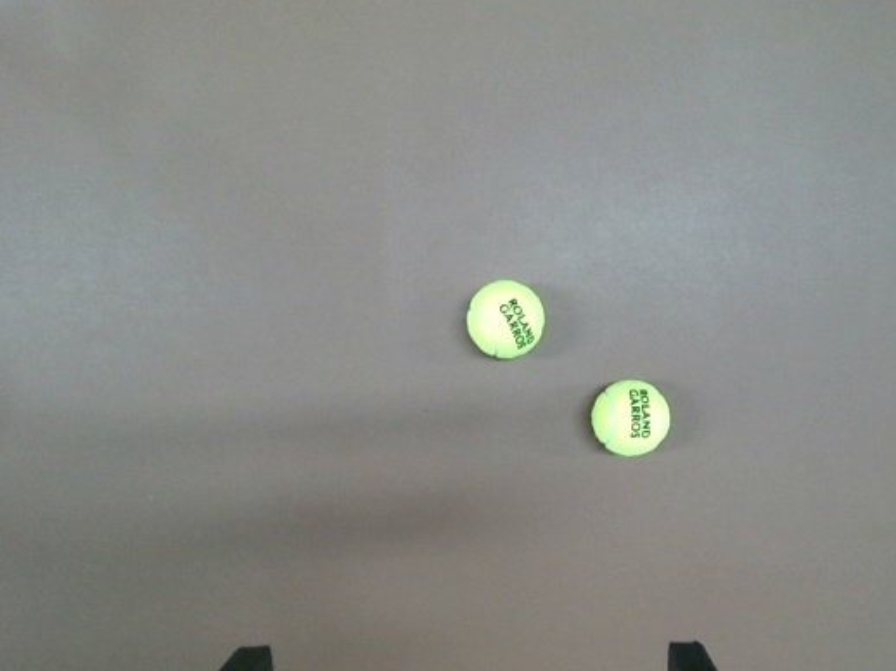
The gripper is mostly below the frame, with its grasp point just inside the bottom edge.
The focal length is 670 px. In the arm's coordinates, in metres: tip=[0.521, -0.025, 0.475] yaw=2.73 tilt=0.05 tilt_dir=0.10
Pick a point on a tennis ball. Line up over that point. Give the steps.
Tennis ball: at (505, 319)
Spot straight below the gripper: (523, 402)
Offset right in the image ≈ -0.013 m
Offset up in the image ≈ 0.080 m
Image right, in the arm's axes = (cos(yaw), sin(yaw)) = (cos(2.73), sin(2.73)) = (-0.916, 0.400)
Image up, in the arm's axes = (-sin(yaw), cos(yaw)) = (-0.400, -0.916)
Move = offset right × image right + offset up × image up = -0.013 × (-0.916, 0.400) + 0.080 × (-0.400, -0.916) = (-0.020, -0.078) m
Target = tip + move = (0.521, -0.025) + (-0.020, -0.078) = (0.501, -0.103) m
Length of the move = √((-0.020)² + (-0.078)²) = 0.081 m
Lined up already (within 0.02 m)? 0.081 ≥ 0.02, so no
